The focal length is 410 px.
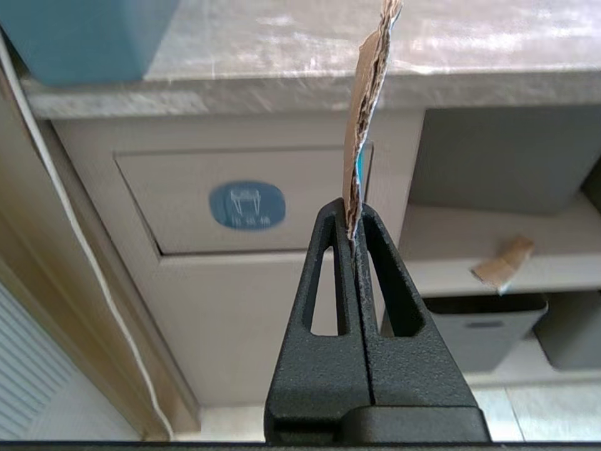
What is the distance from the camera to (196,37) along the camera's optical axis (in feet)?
1.417

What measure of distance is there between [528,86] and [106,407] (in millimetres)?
805

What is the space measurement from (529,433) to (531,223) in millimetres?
525

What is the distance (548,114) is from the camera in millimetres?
655

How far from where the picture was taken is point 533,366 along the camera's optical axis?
1028 mm

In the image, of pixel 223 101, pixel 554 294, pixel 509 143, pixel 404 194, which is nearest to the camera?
pixel 223 101

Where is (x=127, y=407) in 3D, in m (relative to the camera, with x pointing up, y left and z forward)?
(-0.346, 0.329, 0.780)

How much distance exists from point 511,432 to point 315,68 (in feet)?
3.243

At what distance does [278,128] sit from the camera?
17.71 inches

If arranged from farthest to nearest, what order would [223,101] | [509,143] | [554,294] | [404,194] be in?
[554,294]
[509,143]
[404,194]
[223,101]

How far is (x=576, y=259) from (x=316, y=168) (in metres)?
0.580

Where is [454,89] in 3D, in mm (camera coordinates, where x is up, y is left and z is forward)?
(129, -147, 387)

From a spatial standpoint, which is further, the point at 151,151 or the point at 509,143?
the point at 509,143

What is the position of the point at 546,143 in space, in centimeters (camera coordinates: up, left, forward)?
(14.3, -42.9, 70.3)

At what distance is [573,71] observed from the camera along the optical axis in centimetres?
37.6

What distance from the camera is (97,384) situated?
0.690 metres

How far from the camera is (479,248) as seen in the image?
0.779 metres

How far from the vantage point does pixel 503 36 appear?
16.90 inches

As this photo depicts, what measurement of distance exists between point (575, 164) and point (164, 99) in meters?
0.711

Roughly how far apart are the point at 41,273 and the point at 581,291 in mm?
1006

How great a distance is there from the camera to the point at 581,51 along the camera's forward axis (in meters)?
0.403

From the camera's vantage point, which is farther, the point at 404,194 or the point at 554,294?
the point at 554,294

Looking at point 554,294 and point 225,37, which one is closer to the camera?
point 225,37
